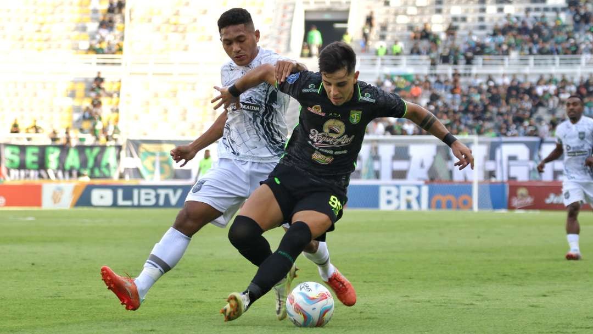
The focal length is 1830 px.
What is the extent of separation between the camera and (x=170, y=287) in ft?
56.4

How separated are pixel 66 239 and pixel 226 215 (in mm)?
17424

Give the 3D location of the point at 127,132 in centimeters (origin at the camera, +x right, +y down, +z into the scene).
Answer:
(-708, -146, 7650)

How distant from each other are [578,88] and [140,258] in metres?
48.6

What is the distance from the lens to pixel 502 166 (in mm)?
58781

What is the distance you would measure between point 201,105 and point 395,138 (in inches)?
792

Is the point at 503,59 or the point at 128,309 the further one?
the point at 503,59

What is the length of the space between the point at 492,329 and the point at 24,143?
54.9 meters

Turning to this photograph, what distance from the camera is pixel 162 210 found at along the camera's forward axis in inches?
2137

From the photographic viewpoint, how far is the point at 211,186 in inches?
527

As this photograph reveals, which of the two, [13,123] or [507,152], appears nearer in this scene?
[507,152]

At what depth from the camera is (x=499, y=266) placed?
72.1 ft

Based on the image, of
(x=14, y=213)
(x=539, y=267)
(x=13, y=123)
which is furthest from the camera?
(x=13, y=123)

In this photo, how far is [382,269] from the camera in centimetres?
2139

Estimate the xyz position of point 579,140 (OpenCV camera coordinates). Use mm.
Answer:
(3990, -375, 25812)

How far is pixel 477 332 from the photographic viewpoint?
11.1 metres

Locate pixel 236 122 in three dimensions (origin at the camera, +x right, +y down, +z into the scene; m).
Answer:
(-0.46, -0.34, 14.13)

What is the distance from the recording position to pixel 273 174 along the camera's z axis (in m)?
13.1

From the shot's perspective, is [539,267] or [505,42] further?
[505,42]

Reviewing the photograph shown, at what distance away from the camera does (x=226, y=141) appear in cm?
1422

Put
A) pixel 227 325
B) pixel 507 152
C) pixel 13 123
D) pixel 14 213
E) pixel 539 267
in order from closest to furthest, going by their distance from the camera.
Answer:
pixel 227 325, pixel 539 267, pixel 14 213, pixel 507 152, pixel 13 123

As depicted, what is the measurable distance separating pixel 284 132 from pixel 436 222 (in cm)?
2864

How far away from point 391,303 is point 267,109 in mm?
1915
